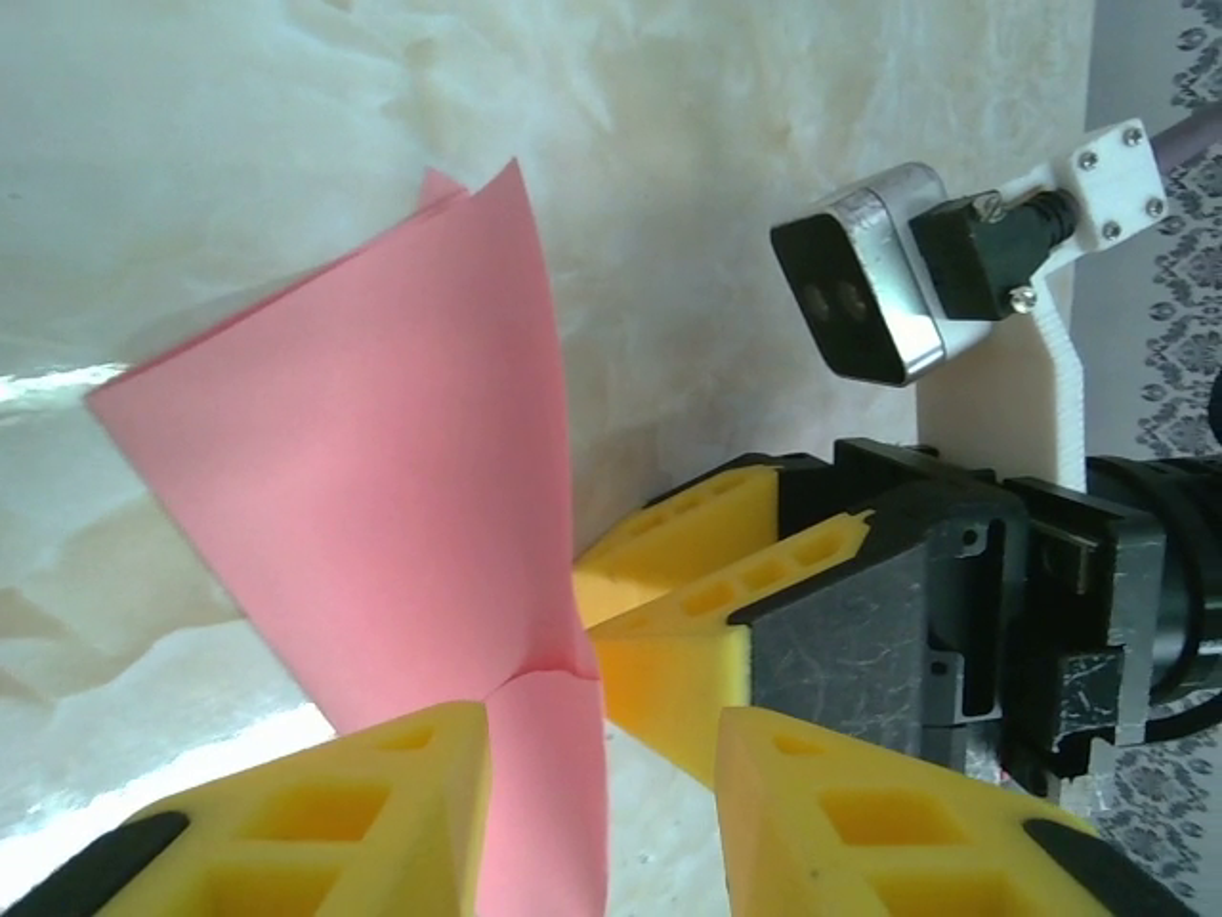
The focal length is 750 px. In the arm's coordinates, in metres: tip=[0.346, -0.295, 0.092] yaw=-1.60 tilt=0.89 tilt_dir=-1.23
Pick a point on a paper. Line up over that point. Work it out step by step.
Paper: at (384, 461)
Going straight down, the gripper lands at: (305, 601)
Error right in the picture ~ 0.018 m
Error up in the picture ~ 0.026 m
Picture right, in the arm's axes = (cos(yaw), sin(yaw)) = (cos(-1.60), sin(-1.60)) = (-0.029, -1.000)
Picture up, in the arm's axes = (-sin(yaw), cos(yaw)) = (1.000, -0.029)
Move = error right * picture right + error up * picture up = 0.018 * (-0.029, -1.000) + 0.026 * (1.000, -0.029) = (0.025, -0.019) m
Goal = tip + move = (0.346, -0.295) + (0.025, -0.019) = (0.371, -0.314) m
Length of the move = sqrt(0.025**2 + (-0.019)**2) = 0.031 m
Lined up before the move (within 0.02 m)? 0.031 >= 0.02, so no
